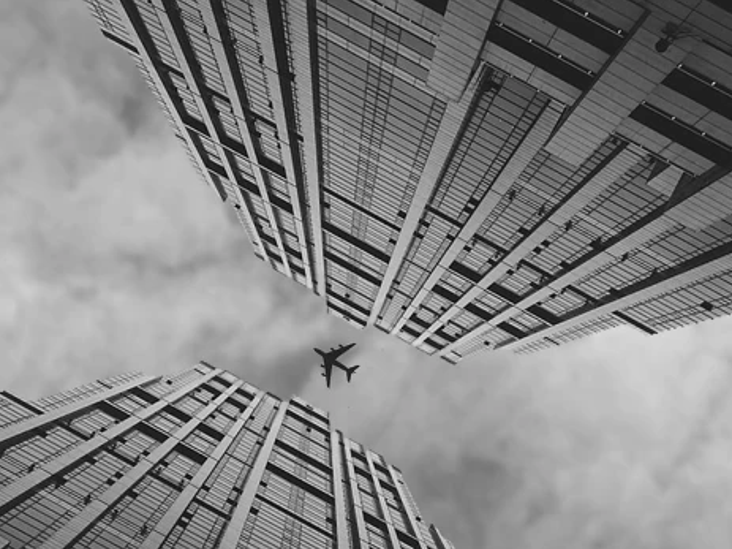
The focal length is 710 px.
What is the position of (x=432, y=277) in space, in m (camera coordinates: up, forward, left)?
(-0.35, 63.26, -5.76)

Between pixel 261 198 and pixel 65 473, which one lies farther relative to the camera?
pixel 261 198

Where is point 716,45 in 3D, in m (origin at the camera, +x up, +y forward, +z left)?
(6.35, 21.04, -9.76)

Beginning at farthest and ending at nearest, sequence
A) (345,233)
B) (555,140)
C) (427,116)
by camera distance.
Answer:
(345,233), (427,116), (555,140)

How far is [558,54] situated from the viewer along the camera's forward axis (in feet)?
89.9

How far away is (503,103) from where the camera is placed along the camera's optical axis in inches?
1427

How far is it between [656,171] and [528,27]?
11266mm

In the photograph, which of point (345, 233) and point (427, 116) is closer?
point (427, 116)

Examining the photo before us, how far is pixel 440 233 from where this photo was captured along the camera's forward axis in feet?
180

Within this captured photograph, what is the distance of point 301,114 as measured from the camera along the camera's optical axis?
149ft

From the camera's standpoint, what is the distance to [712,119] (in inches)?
990

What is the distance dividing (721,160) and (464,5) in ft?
38.3

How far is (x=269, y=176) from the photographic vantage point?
59.8 meters

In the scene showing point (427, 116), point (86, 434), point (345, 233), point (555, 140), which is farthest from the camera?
point (345, 233)

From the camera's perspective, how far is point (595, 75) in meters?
26.7

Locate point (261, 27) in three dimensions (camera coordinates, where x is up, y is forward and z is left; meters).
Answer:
(12.55, 37.30, 5.38)

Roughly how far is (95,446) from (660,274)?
38.9 metres

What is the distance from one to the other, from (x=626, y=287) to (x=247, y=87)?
28997 millimetres

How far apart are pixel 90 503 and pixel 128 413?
22.6 m

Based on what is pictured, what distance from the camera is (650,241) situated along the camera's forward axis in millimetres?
41697

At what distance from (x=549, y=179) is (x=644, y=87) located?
16347 millimetres

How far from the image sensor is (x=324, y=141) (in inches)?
1886

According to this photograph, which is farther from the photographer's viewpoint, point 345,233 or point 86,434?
point 345,233
